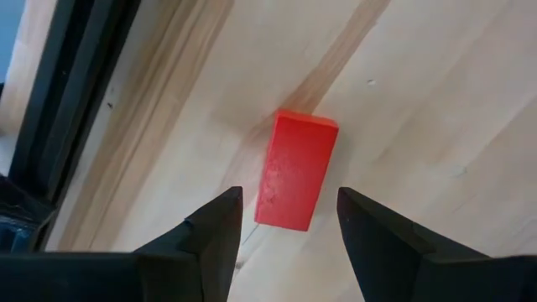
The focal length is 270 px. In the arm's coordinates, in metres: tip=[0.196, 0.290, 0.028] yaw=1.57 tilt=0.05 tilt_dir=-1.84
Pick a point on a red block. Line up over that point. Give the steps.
Red block: at (304, 133)
Spot straight below the gripper: (293, 175)
Gap right in the picture ≈ 0.005 m
Gap up in the picture ≈ 0.021 m
Picture right, in the arm's axes = (cos(yaw), sin(yaw)) = (cos(1.57), sin(1.57)) = (0.001, 1.000)
Picture up, in the arm's axes = (-sin(yaw), cos(yaw)) = (-1.000, 0.001)
Move = gap right × picture right + gap up × picture up = 0.005 × (0.001, 1.000) + 0.021 × (-1.000, 0.001) = (-0.021, 0.005) m
Goal = tip + move = (0.196, 0.290) + (-0.021, 0.005) = (0.175, 0.295) m
Length of the move = √((-0.021)² + 0.005²) = 0.022 m
Lined up already (within 0.02 m)? 0.022 ≥ 0.02, so no
